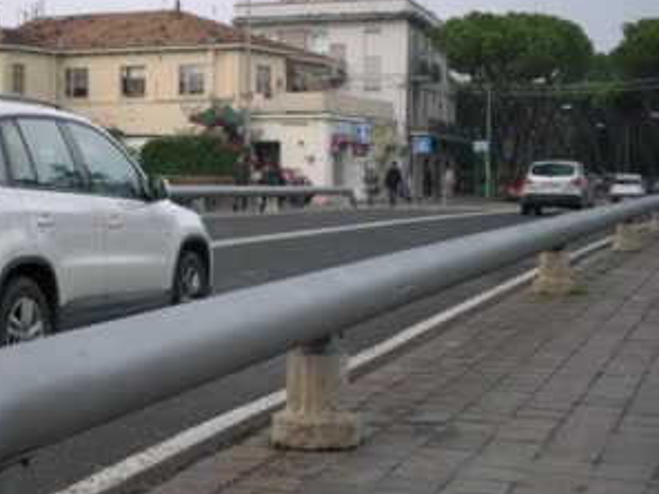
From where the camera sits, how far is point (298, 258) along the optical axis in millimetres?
18417

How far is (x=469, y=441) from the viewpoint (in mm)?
6792

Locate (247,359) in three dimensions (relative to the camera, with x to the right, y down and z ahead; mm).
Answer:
(-308, 425, 5304)

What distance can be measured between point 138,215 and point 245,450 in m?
3.15

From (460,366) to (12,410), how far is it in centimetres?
634

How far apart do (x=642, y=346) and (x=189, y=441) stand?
484 cm

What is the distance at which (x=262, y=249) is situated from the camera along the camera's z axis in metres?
19.9

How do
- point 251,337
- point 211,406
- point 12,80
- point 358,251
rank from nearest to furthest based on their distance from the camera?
point 251,337
point 211,406
point 358,251
point 12,80

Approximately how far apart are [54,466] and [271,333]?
140cm

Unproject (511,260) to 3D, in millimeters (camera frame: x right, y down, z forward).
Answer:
(1414, 105, 11227)

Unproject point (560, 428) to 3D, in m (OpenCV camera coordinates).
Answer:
(1.14, 0.91, 7.18)

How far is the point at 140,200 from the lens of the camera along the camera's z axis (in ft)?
30.7

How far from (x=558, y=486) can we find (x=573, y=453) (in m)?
0.71

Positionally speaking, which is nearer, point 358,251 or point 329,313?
point 329,313

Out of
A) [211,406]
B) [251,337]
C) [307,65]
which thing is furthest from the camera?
[307,65]

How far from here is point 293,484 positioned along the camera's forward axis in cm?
578

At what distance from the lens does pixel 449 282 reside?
8895 millimetres

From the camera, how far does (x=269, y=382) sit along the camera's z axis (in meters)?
8.78

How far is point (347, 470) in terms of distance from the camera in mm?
6078

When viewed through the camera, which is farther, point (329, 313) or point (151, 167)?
point (151, 167)

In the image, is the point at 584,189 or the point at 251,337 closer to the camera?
the point at 251,337

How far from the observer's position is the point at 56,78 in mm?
66020

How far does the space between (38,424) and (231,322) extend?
180 centimetres
